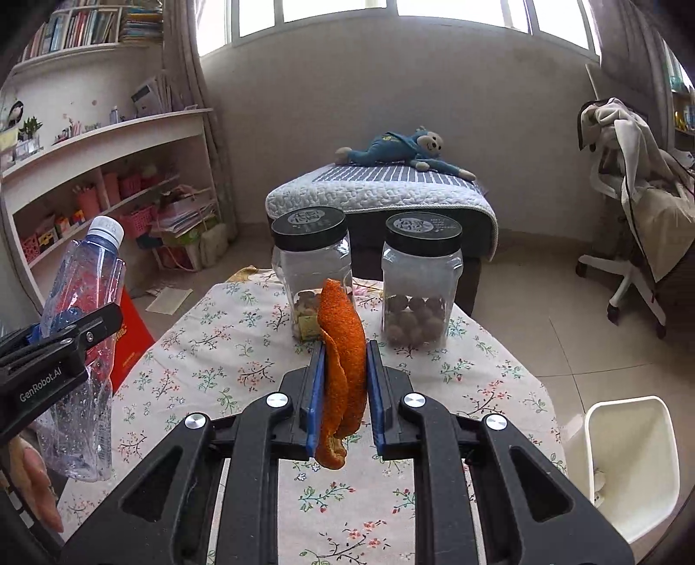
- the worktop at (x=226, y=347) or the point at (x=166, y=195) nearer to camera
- The worktop at (x=226, y=347), by the look of it.
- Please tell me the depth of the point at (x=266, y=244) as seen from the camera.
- I'd say 129.6 cm.
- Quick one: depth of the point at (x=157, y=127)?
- Somewhere near 70.6 cm.
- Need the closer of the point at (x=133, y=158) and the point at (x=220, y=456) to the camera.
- Should be the point at (x=220, y=456).
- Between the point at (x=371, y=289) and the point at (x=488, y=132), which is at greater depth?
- the point at (x=488, y=132)
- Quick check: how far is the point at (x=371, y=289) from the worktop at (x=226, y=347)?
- It's about 25.4 cm.
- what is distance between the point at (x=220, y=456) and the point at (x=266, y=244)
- It comes to 131.2 cm.
